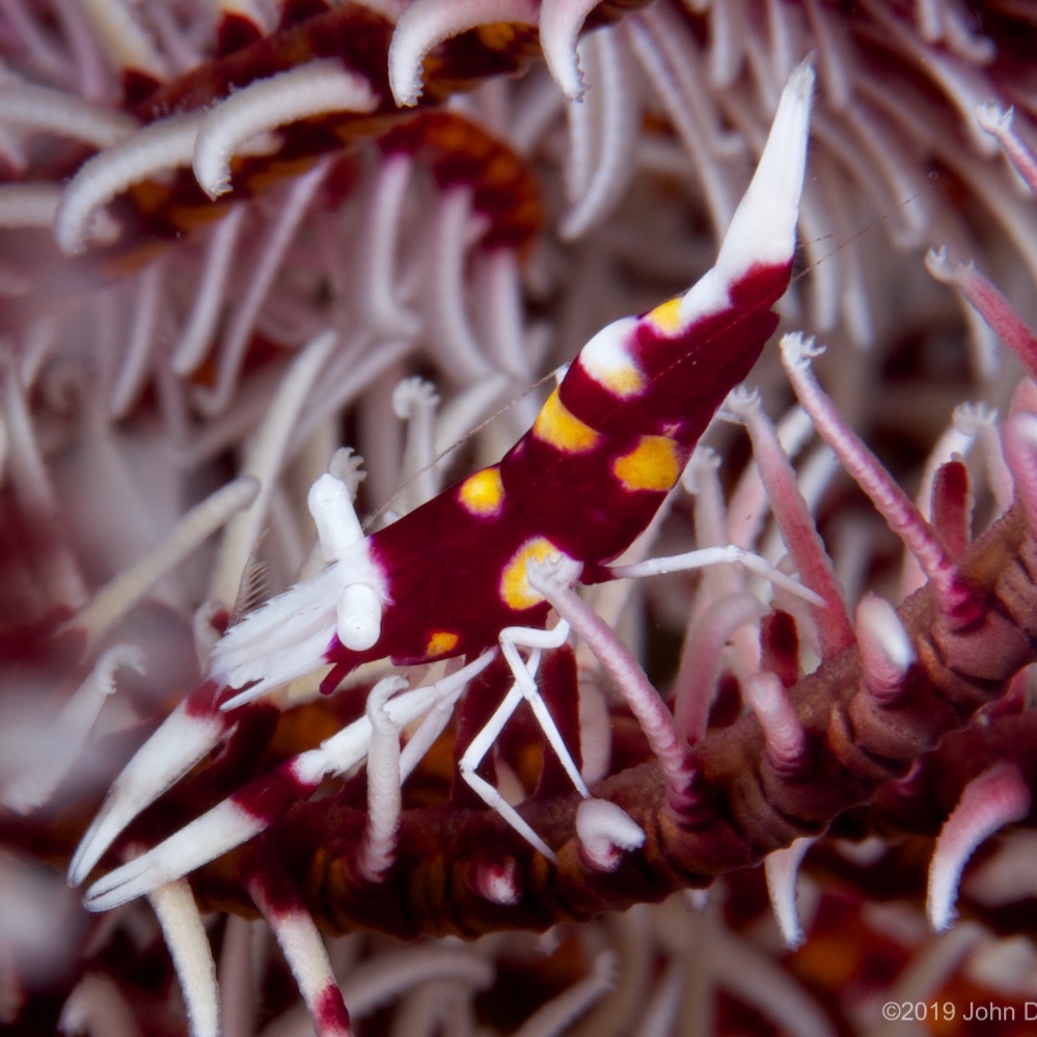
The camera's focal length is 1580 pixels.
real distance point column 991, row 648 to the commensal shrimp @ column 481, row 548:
1.1 cm
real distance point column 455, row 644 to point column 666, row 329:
0.8 cm
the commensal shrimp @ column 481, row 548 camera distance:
3.3 cm
